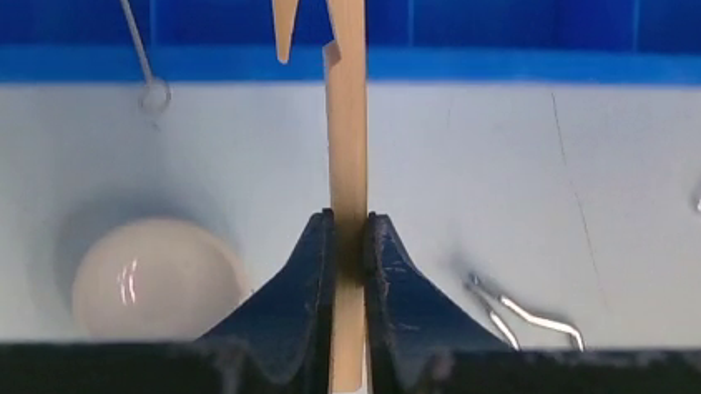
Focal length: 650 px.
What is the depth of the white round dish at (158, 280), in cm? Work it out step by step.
True span ≈ 6.5 cm
Edge pixels: (77, 278), (245, 281)
Span in the image = √((245 - 77)² + (281 - 278)²) = 168 px
Depth = focal length × true span / span in the image = 650 × 6.5 / 168 = 25.1 cm
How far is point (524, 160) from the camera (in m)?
0.293
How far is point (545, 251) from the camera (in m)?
0.299
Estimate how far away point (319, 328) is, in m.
0.085
